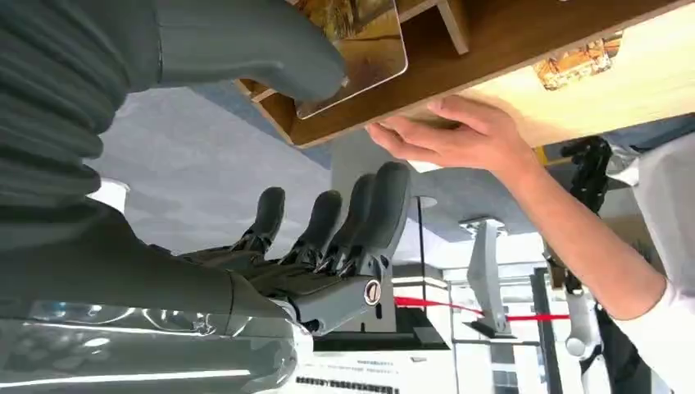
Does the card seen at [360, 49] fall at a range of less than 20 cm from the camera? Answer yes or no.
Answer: yes
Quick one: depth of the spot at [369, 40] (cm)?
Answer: 12.5 cm
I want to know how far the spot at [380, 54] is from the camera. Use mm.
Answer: 123 mm
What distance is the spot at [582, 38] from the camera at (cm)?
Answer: 11.2 cm
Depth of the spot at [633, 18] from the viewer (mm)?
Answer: 105 mm
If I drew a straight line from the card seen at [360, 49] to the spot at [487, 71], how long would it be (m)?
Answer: 0.047 m
